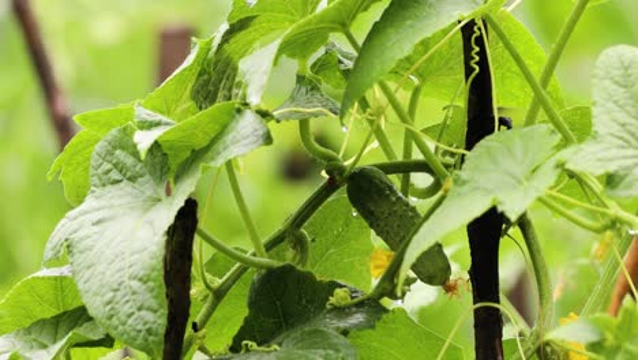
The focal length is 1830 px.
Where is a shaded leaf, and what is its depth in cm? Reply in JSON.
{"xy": [494, 183], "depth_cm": 109.3}
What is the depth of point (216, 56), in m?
1.27
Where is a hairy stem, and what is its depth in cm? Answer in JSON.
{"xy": [533, 82], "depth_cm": 123.7}
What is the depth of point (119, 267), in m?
1.11
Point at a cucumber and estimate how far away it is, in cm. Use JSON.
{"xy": [394, 220], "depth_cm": 125.8}
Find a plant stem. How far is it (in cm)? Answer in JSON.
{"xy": [267, 246], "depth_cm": 129.6}
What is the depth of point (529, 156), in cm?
110.5
